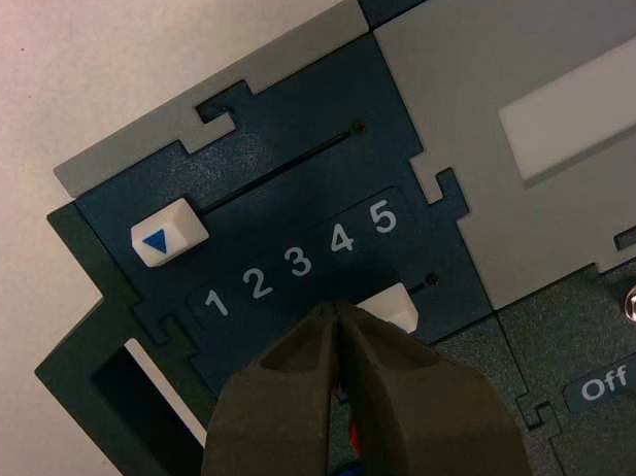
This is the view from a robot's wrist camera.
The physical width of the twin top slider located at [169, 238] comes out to 0.019 meters.
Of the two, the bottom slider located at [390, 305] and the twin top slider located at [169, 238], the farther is the bottom slider.
